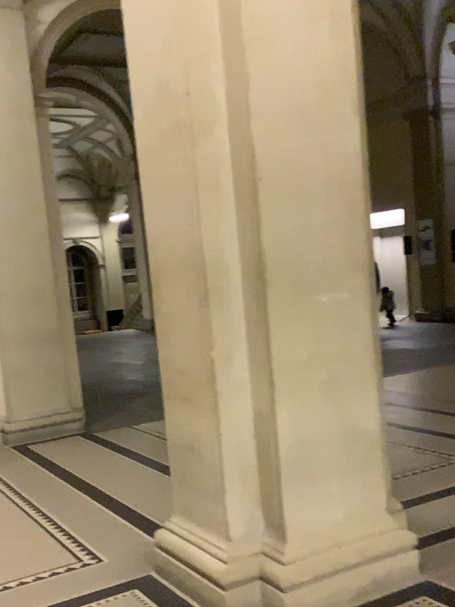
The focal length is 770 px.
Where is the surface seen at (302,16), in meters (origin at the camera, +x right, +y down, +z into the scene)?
(0.30, -1.14, 3.13)

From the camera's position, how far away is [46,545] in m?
4.14

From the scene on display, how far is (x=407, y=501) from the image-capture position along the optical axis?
428 cm

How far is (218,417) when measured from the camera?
3.18 meters

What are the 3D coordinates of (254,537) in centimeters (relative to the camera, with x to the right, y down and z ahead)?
(11, 99, 320)

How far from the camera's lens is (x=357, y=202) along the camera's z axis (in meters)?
3.29

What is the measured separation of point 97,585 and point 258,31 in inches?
98.8

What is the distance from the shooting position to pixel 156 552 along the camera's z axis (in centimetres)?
385

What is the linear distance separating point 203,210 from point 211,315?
0.43 m

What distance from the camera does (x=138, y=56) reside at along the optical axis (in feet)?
10.9

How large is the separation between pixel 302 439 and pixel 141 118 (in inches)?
59.7

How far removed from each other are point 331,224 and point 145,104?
94 cm

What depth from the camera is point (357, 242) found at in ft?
10.8

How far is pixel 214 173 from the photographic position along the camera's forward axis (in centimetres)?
313

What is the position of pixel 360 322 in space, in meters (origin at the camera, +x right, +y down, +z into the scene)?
(0.57, 0.08, 3.28)

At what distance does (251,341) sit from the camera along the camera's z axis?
316 cm
